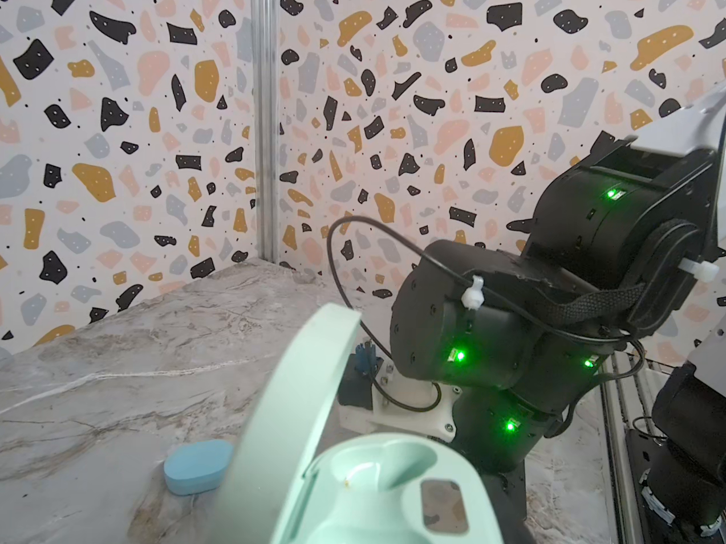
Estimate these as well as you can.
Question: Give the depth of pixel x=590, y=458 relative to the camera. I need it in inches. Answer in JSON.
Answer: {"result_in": 16.9}

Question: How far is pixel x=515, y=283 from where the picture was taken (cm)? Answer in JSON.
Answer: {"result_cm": 18.1}

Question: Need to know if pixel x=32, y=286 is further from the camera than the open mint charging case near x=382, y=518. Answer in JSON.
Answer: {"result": true}

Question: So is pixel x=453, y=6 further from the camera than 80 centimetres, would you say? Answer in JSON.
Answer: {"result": false}

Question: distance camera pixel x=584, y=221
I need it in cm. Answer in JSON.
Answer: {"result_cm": 20.2}

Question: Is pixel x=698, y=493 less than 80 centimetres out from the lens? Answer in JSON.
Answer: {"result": true}

